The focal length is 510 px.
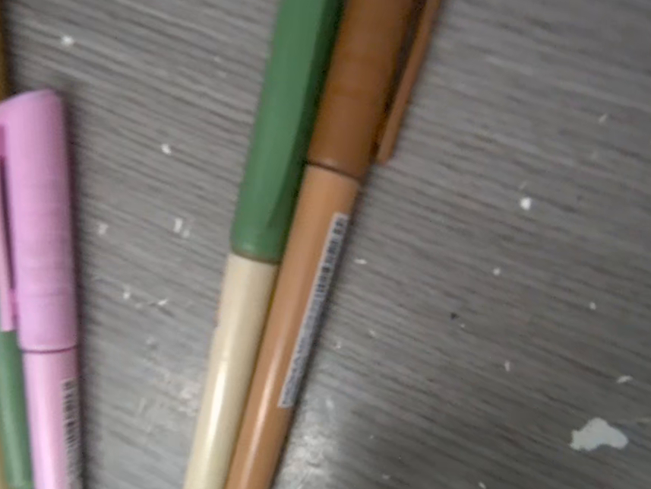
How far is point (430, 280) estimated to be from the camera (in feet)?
0.368

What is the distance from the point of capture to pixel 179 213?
12.7 centimetres

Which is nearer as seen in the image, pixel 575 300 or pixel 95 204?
pixel 575 300

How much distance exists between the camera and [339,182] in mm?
106

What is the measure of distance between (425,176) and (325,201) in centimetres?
2.3

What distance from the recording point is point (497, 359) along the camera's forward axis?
108 mm

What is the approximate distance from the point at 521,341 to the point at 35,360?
11.4 centimetres

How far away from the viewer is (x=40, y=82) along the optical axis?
13.7cm

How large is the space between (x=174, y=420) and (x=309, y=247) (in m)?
0.058

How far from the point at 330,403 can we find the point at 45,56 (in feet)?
0.349

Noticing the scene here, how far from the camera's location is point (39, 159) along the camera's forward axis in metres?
0.122

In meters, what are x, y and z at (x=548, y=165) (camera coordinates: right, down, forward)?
(0.045, -0.014, 0.106)

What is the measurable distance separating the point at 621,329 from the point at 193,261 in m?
0.097

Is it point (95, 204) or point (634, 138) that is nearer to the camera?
point (634, 138)

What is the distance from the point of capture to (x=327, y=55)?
10.8 cm

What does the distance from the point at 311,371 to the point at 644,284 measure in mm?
73

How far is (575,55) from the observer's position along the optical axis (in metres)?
0.105

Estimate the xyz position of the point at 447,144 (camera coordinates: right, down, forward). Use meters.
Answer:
(0.026, -0.019, 0.111)

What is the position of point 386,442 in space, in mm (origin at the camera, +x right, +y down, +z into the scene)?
(14, 44, 114)

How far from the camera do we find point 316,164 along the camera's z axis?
0.349 ft
